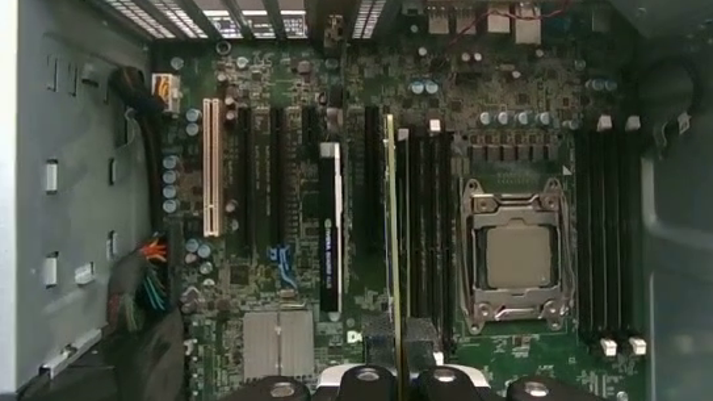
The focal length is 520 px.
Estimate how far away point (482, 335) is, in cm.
34.6
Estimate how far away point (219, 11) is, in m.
0.272
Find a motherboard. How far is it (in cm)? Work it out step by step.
Position in the image: (498, 192)
Edges: (166, 229), (625, 208)
Apparent span = sqrt((625 - 166)^2 + (229 - 208)^2) = 459 px
Physical span ≈ 30.3 cm
Distance from the camera = focal length * physical span / apparent span = 520 * 30.3 / 459 = 34.3 cm
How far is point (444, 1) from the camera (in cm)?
32.1
